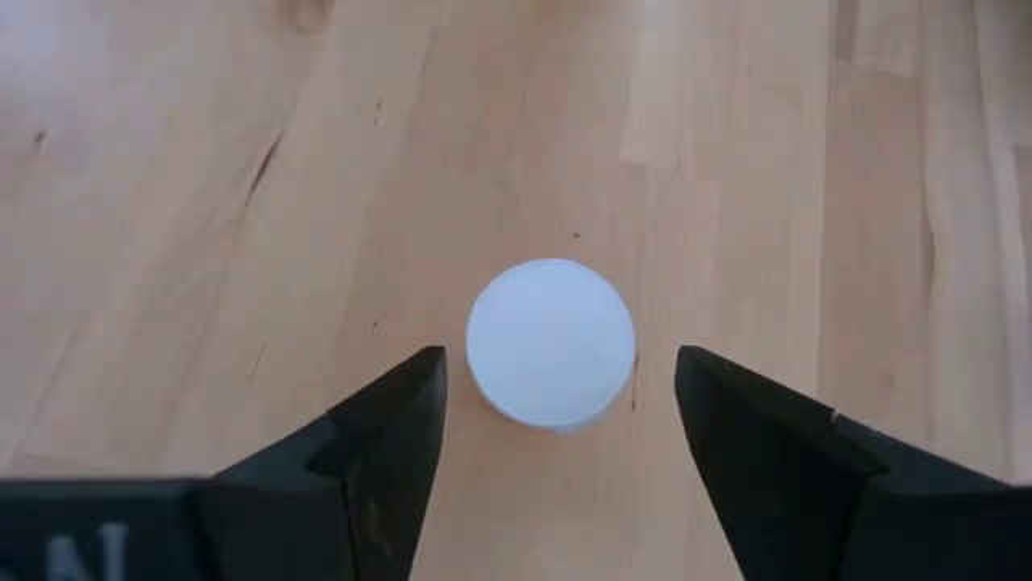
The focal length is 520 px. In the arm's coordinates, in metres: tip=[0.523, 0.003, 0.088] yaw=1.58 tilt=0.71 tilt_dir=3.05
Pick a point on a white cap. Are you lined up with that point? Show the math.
White cap: pixel (550, 331)
Going straight down, the gripper lands at: (549, 393)
Gap right in the picture ≈ 0.000 m
Gap up in the picture ≈ 0.016 m
Picture right, in the arm's axes = (cos(yaw), sin(yaw)) = (cos(1.58), sin(1.58)) = (-0.009, 1.000)
Picture up, in the arm's axes = (-sin(yaw), cos(yaw)) = (-1.000, -0.009)
Move = gap right · picture right + gap up · picture up = 0.000 · (-0.009, 1.000) + 0.016 · (-1.000, -0.009) = (-0.016, 0.000) m
Goal = tip + move = (0.523, 0.003) + (-0.016, 0.000) = (0.507, 0.003) m
Distance to move = √((-0.016)² + 0.000²) = 0.016 m
Lined up (within 0.02 m)? 0.016 < 0.02, so yes
